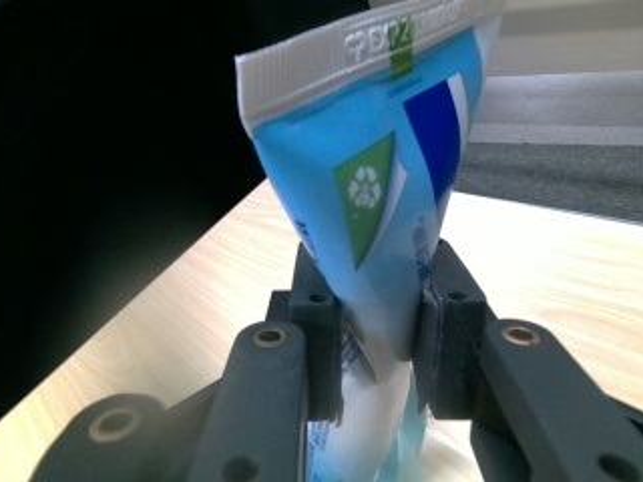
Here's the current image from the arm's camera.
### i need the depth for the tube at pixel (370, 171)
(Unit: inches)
2.6

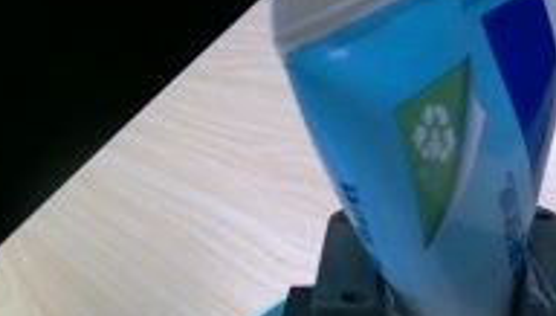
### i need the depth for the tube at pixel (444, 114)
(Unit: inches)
2.6

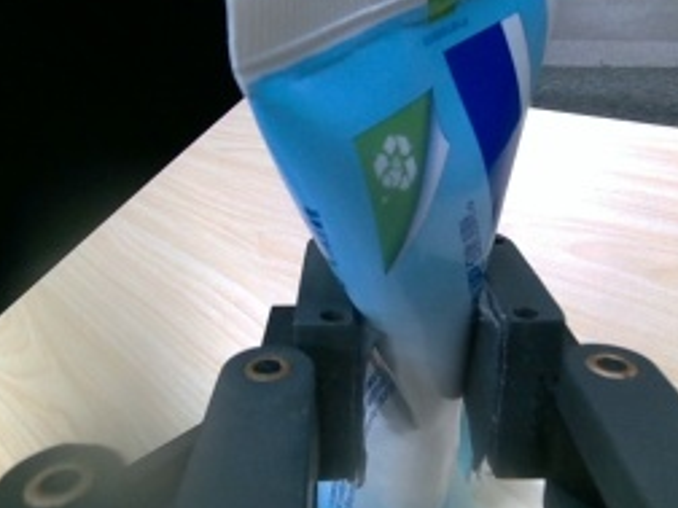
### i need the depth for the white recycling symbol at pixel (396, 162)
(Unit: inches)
2.6

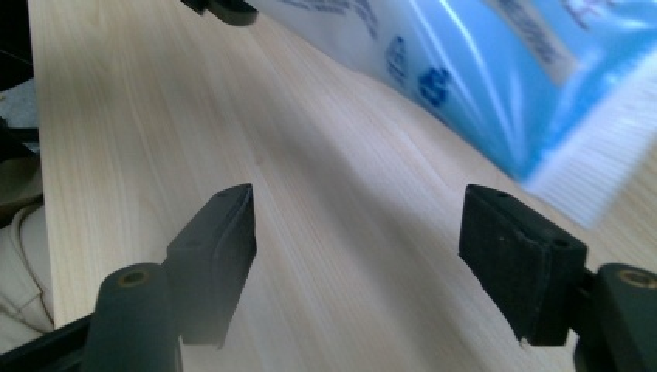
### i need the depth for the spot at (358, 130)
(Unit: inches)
7.9

